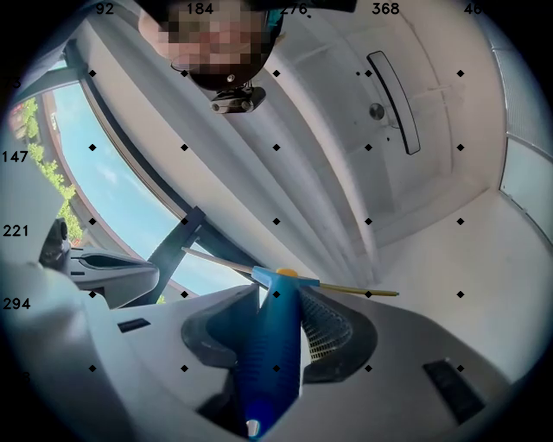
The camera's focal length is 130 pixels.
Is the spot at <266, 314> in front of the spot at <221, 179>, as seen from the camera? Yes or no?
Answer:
yes
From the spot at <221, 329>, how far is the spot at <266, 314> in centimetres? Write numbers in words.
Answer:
four centimetres
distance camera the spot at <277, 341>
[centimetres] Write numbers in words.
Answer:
seven centimetres
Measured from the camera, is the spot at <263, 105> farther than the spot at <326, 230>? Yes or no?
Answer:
no
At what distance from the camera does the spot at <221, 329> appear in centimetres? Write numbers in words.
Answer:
six centimetres
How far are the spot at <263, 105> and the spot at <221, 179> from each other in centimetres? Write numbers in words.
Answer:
thirty-eight centimetres
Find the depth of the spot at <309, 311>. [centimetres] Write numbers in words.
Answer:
nine centimetres
